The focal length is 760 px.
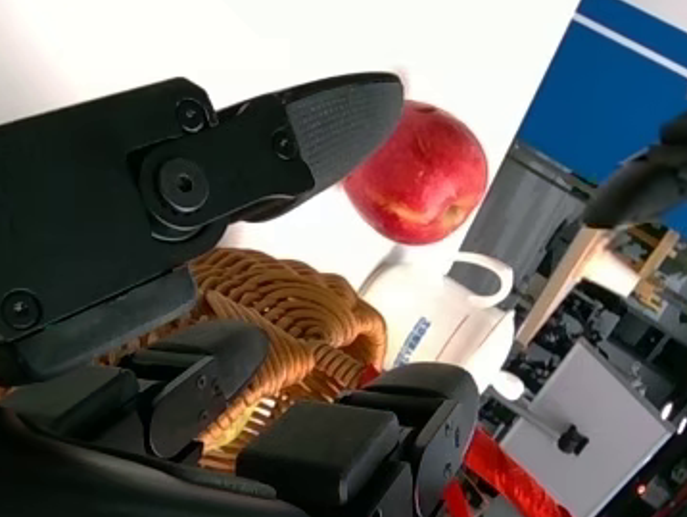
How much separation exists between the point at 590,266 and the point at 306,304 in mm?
1424

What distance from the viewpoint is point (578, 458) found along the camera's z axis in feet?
6.048

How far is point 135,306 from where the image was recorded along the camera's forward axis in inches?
3.50

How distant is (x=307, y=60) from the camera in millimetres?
337

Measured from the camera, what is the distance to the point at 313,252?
455mm

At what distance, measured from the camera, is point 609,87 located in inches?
49.24

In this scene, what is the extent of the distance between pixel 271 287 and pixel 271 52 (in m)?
0.112

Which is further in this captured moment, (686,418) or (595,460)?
(686,418)

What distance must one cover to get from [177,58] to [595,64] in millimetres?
1114

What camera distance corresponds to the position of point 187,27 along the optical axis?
0.262 m

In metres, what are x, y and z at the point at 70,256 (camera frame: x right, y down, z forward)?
(-0.029, 0.000, 0.079)

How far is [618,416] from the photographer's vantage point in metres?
1.743

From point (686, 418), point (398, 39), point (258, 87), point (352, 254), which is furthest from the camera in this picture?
point (686, 418)

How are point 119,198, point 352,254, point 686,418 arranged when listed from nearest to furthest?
point 119,198
point 352,254
point 686,418

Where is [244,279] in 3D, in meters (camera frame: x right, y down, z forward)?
(-0.033, 0.007, 0.250)

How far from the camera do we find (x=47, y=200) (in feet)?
0.254

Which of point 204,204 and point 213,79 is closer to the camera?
point 204,204

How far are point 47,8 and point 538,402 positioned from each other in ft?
6.055

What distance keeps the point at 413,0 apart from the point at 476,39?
11.4 cm

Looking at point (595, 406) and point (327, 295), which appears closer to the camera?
point (327, 295)

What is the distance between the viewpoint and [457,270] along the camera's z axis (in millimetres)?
576

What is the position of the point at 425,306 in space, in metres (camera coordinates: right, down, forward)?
(0.057, 0.034, 0.535)

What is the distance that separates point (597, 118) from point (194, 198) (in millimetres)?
1290
